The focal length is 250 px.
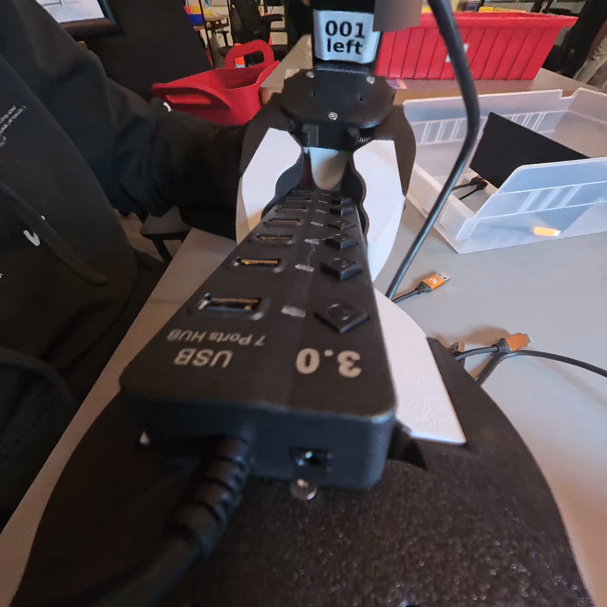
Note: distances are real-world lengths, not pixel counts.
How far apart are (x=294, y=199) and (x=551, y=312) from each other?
0.869ft

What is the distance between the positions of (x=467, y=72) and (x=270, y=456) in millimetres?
168

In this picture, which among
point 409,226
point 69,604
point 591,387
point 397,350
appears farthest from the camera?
point 409,226

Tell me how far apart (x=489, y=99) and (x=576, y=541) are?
1.560 ft

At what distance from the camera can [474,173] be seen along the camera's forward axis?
0.418m

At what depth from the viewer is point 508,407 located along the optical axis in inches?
7.30

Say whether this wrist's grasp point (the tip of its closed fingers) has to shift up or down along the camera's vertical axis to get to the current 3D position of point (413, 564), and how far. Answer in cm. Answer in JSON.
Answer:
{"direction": "down", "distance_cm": 4.9}

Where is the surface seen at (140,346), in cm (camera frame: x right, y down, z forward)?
(-14.1, 3.7, 22.1)

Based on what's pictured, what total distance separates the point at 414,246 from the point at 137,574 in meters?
0.178

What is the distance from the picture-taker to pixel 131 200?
1.049 feet

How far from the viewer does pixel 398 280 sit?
0.177 meters

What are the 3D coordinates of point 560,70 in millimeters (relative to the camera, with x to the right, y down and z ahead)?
(2429, -2199, 2405)

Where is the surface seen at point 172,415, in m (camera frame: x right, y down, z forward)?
(-0.024, 0.020, 0.046)

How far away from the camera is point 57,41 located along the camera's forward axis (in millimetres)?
241

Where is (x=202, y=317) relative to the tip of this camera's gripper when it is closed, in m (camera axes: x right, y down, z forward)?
(-0.023, 0.012, -0.084)

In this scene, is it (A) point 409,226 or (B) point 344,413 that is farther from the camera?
(A) point 409,226

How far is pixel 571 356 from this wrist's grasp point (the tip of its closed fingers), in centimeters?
23.8

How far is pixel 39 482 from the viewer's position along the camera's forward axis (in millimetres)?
158

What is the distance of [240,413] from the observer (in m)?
0.043

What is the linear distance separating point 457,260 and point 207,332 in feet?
1.009

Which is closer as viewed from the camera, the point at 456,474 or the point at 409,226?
the point at 456,474

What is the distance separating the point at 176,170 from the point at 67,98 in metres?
0.106

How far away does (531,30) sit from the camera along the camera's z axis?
21.97 inches

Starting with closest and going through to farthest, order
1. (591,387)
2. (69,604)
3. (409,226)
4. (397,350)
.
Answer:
(69,604) → (397,350) → (591,387) → (409,226)

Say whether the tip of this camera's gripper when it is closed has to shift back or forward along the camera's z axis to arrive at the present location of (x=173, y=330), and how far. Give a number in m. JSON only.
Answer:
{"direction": "back", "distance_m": 0.088}

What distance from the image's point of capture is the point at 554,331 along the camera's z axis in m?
0.226
